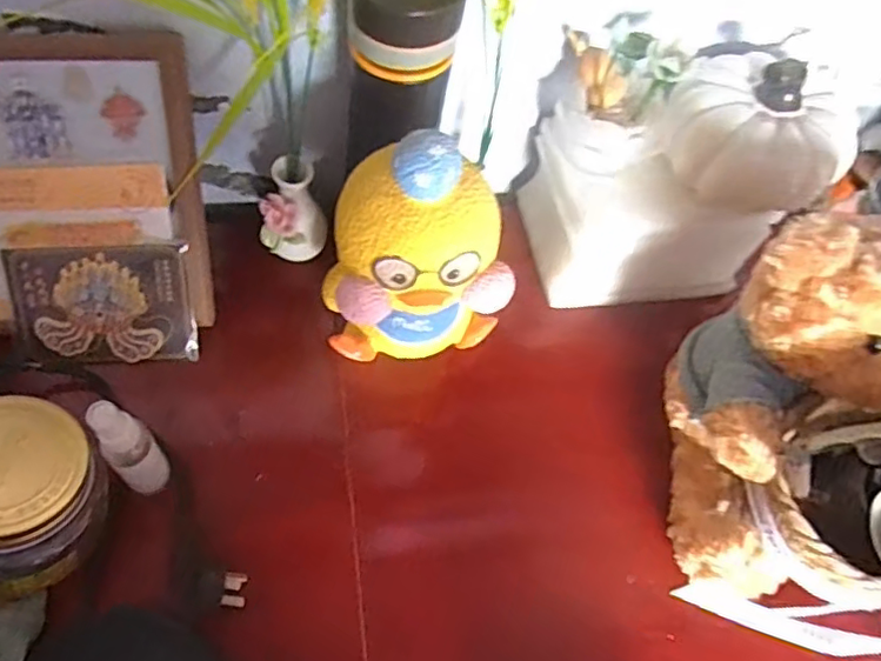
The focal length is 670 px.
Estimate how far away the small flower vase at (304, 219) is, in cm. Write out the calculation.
Edges: (305, 157), (287, 261)
Actual size ≈ 8.8 cm
Apparent size = √((305 − 287)² + (261 − 157)²) = 106 px
Depth = focal length × actual size ÷ apparent size = 670 × 8.8 ÷ 106 = 55.6 cm
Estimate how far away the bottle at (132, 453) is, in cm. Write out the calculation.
Edges: (95, 401), (159, 492)
Actual size ≈ 7.4 cm
Apparent size = √((159 − 95)² + (492 − 401)²) = 111 px
Depth = focal length × actual size ÷ apparent size = 670 × 7.4 ÷ 111 = 44.7 cm
